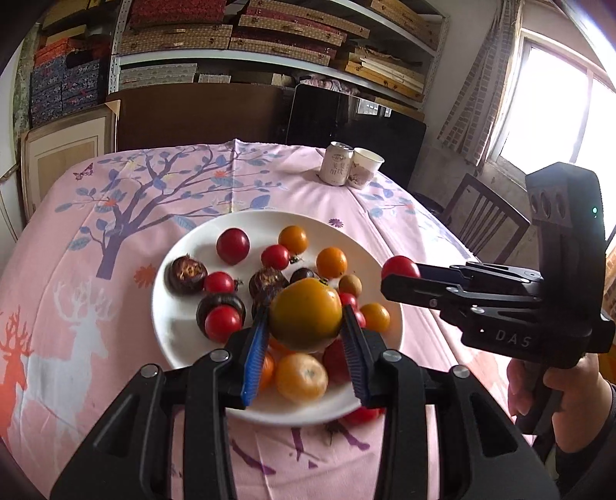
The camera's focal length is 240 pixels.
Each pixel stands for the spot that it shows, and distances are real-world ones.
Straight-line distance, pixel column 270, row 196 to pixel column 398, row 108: 1.345 meters.
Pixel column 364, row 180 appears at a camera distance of 0.521 meters.
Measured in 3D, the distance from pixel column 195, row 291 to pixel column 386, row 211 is 0.403 meters.
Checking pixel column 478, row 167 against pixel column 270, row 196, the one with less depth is pixel column 270, row 196.
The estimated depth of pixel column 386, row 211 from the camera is 0.475 meters.
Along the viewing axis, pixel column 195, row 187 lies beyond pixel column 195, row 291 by 0.178 meters.
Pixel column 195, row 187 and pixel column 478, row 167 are 1.521 meters apart.
